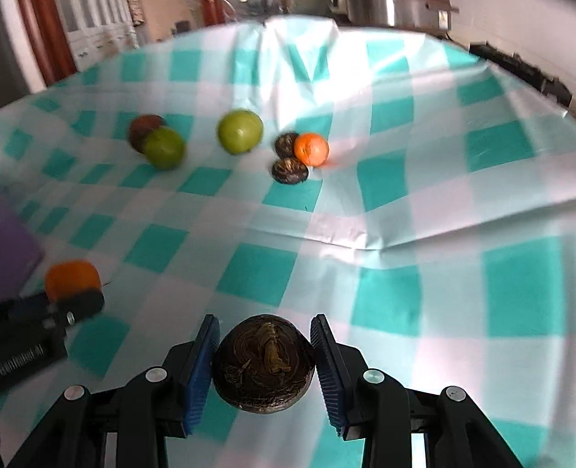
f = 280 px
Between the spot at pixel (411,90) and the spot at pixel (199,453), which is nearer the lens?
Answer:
The spot at pixel (199,453).
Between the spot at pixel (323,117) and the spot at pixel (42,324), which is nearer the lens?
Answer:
The spot at pixel (42,324).
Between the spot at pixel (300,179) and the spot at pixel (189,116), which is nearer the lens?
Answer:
The spot at pixel (300,179).
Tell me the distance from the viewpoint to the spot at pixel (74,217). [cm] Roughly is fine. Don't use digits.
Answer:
Thirty-one centimetres.
